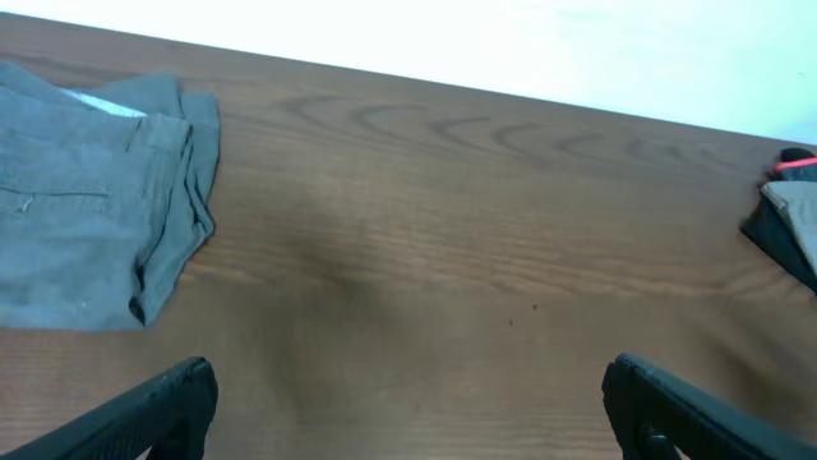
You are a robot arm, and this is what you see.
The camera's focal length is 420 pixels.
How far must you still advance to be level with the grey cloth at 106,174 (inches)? About 12 inches, forward only.
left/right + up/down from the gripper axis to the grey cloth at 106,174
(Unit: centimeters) Shift 29 centimeters to the left and 5 centimeters down.
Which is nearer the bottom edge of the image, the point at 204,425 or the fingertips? The point at 204,425 is nearer the bottom of the image than the fingertips.
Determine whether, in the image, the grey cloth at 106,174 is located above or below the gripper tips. The grey cloth at 106,174 appears above the gripper tips in the image.
